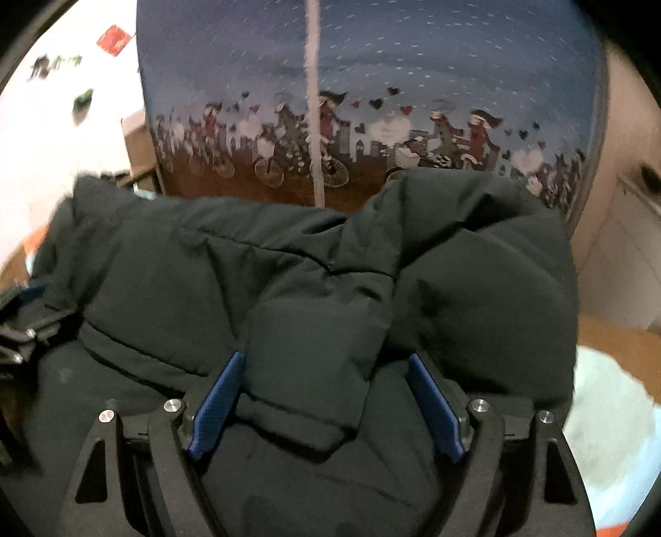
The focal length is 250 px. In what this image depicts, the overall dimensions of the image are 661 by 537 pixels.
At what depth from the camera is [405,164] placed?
1.762 feet

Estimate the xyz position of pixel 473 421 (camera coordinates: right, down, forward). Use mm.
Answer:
(45, 42, 60)

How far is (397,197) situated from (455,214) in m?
0.03

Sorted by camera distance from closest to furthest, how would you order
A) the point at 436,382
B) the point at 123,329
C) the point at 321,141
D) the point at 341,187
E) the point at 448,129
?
the point at 436,382
the point at 123,329
the point at 448,129
the point at 321,141
the point at 341,187

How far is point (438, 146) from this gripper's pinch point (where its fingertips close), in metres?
0.56

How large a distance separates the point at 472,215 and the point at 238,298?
0.13 meters

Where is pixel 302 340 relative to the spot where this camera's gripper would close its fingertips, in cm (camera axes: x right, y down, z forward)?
(-1.0, -1.7, -4.0)

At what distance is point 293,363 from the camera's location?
8.6 cm

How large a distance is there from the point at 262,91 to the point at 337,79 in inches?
7.83

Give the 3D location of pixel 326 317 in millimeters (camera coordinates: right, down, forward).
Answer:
(-1, 11, 92)

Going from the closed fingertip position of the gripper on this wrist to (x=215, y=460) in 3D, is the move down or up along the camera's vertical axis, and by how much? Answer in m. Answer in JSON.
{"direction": "down", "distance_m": 0.018}

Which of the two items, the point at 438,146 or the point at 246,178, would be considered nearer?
the point at 438,146

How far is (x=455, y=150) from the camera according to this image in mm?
472

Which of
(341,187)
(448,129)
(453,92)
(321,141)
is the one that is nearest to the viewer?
(453,92)

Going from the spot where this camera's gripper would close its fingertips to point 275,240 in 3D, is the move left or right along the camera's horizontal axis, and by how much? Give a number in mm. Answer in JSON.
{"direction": "left", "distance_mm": 27}

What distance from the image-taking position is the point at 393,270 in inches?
4.40

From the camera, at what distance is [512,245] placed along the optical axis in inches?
3.95

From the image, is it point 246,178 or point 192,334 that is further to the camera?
point 246,178

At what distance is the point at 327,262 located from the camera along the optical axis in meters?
0.12

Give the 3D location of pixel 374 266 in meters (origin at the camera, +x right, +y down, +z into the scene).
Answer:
(0.021, -0.009, 0.110)

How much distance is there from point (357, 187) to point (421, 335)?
1.927 feet

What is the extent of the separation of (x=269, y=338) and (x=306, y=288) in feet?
0.10

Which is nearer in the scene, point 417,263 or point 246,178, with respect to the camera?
point 417,263

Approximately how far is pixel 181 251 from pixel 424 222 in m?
0.13

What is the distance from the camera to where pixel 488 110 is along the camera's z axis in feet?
1.24

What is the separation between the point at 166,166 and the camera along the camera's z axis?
81.6cm

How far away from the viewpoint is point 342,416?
7.7 cm
